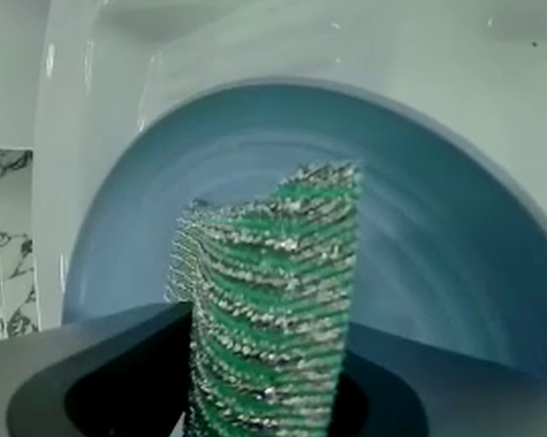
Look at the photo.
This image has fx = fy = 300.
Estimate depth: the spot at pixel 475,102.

104 mm

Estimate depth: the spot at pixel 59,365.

60 mm

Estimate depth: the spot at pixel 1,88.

286 mm

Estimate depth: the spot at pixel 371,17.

116 mm

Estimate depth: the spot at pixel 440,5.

102 mm

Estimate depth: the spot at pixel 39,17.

295 mm

